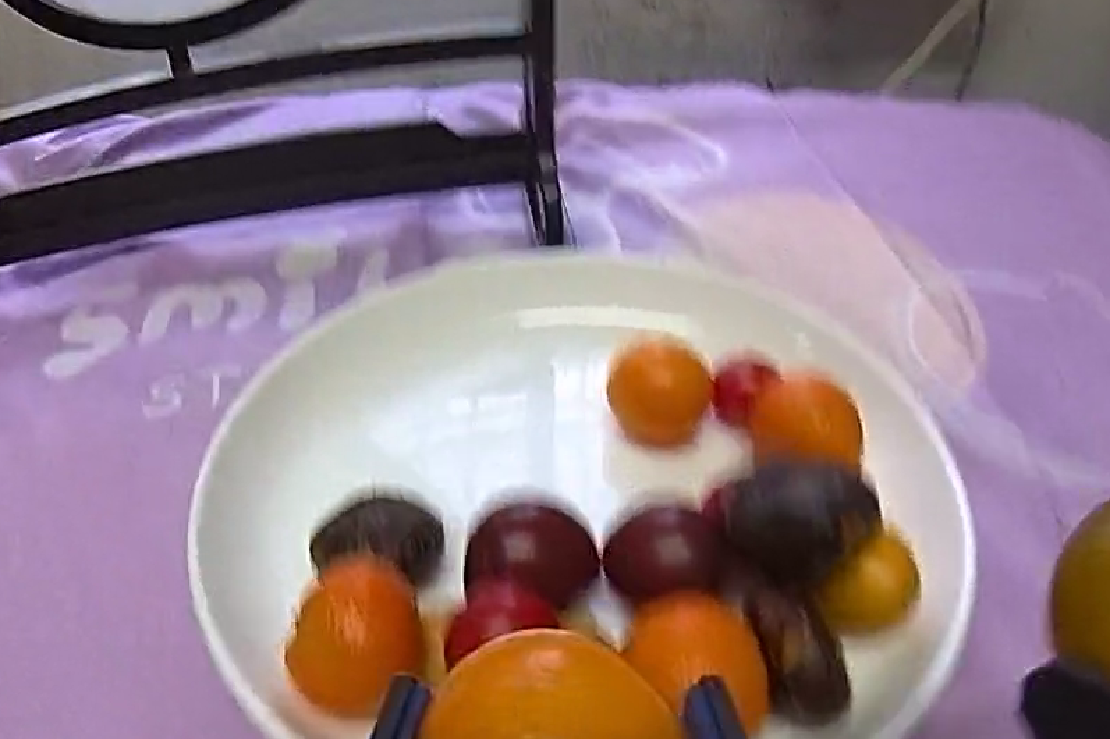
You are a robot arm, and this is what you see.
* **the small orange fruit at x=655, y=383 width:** 3.7cm
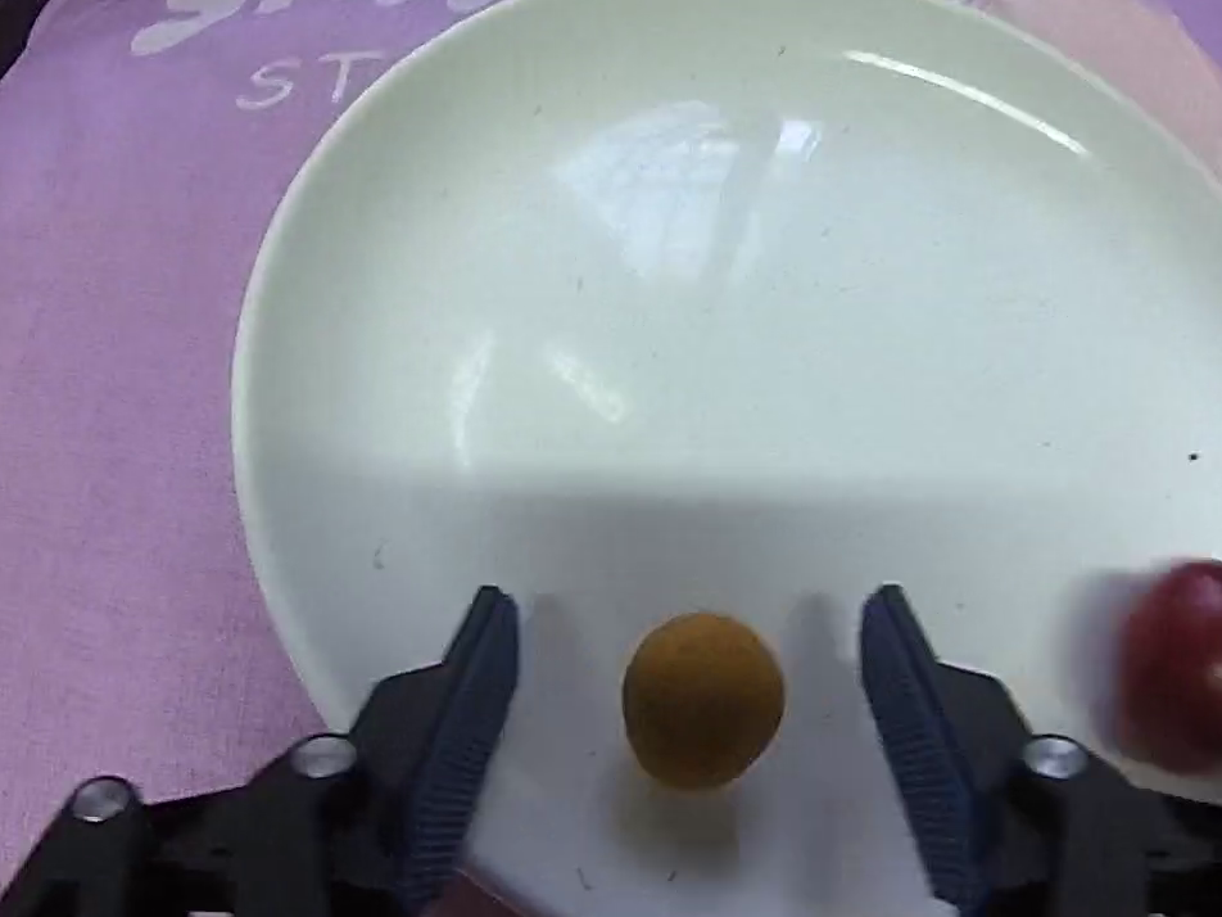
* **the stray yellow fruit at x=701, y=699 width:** 2.4cm
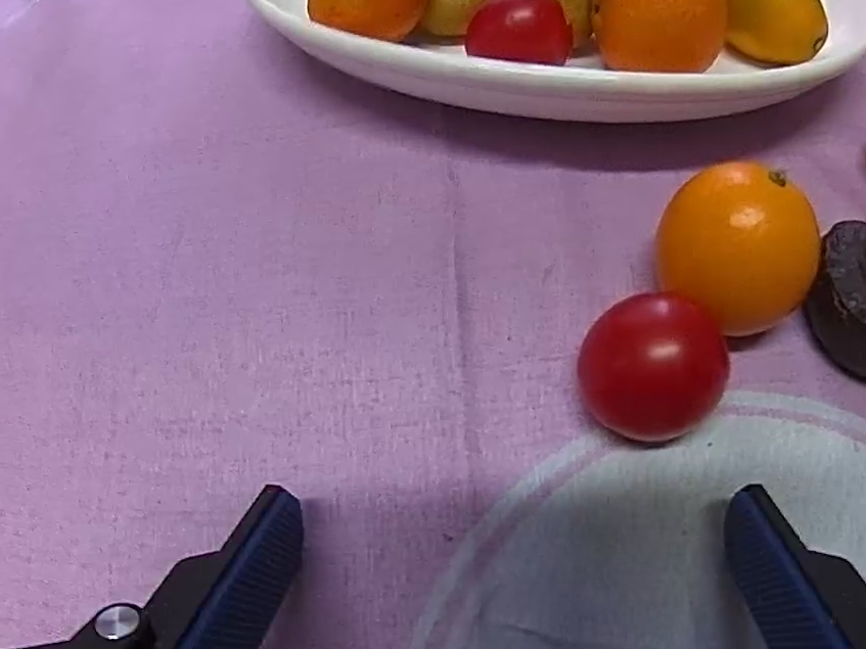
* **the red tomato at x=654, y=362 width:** 3.0cm
